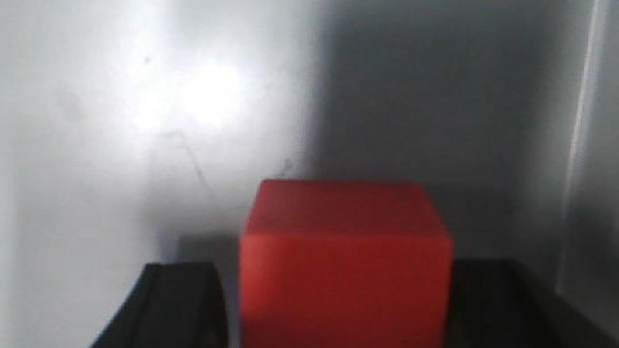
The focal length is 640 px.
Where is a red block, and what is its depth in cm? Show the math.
Pixel: (348, 259)
Endpoints: (241, 300), (447, 305)
Span in the image = √((447 - 241)² + (305 - 300)²) = 206 px
True span ≈ 3.4 cm
Distance = focal length × true span / span in the image = 640 × 3.4 / 206 = 10.6 cm
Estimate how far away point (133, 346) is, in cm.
9.0
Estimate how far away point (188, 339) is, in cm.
9.1
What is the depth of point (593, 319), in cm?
13.2
